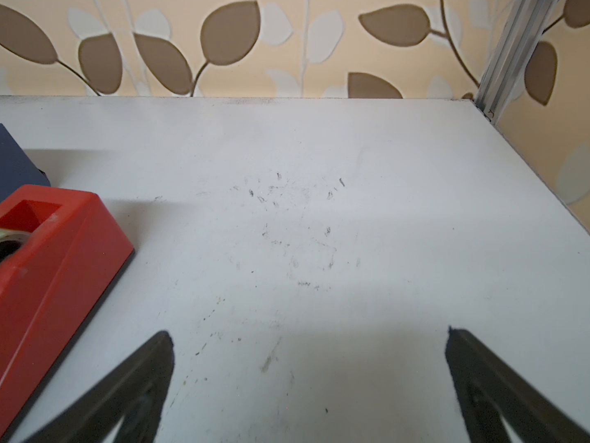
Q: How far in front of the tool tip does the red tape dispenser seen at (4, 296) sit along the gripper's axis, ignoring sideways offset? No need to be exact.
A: Still 4 centimeters.
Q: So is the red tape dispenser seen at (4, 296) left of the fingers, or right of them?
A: The answer is left.
